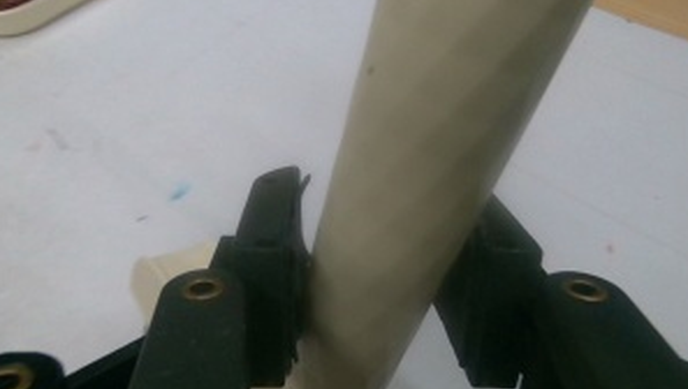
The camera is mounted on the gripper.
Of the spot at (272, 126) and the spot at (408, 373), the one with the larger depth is the spot at (272, 126).
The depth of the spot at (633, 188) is 254 mm.
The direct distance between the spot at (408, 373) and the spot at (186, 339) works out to 166 mm.
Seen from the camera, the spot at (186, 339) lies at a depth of 60 mm.
